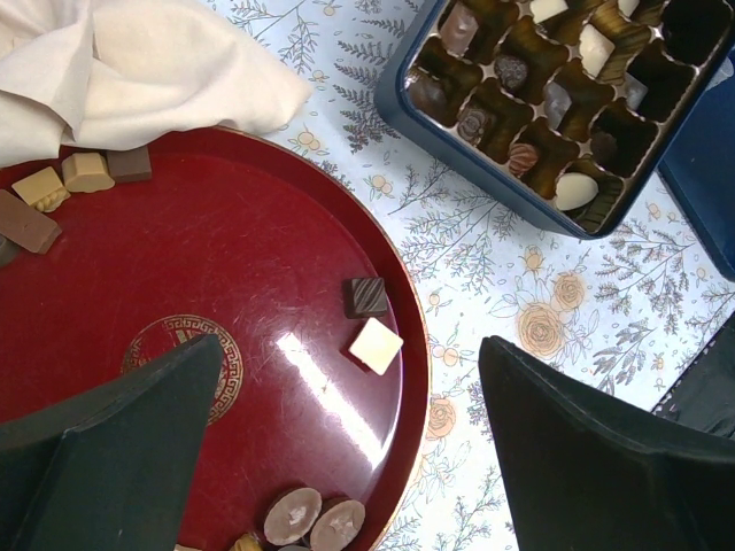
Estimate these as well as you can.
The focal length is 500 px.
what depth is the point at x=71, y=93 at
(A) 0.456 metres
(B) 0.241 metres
B
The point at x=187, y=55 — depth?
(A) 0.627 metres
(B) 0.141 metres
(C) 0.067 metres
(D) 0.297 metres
D
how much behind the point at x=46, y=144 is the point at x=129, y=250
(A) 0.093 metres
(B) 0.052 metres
B
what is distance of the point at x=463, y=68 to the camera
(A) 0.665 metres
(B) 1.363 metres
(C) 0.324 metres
C
